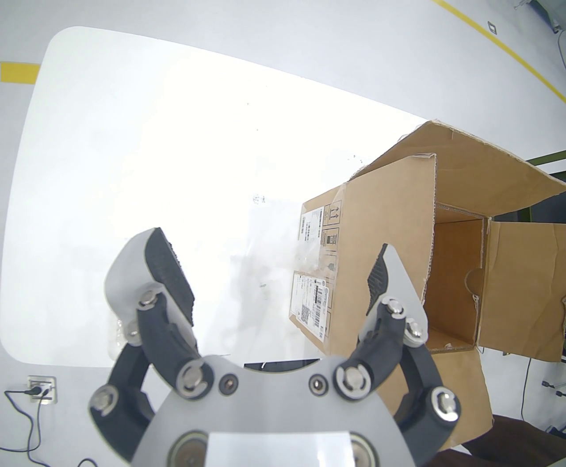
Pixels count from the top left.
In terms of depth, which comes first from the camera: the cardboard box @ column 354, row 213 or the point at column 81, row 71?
the cardboard box @ column 354, row 213
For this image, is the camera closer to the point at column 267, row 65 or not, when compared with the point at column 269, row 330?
no
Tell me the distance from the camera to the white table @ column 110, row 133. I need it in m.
0.347 metres
